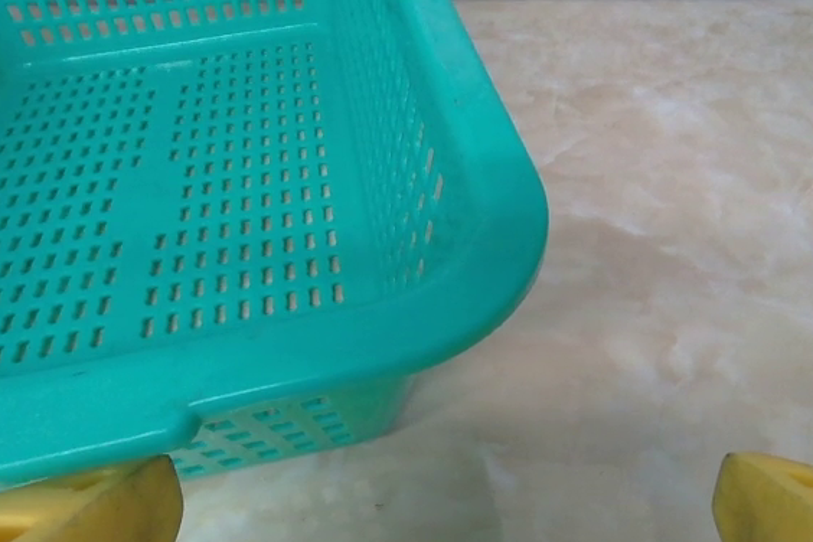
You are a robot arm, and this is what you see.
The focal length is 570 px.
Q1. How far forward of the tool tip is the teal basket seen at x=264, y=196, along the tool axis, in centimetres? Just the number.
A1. 17.8

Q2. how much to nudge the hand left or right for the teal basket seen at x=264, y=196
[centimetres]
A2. 8.2 to the left

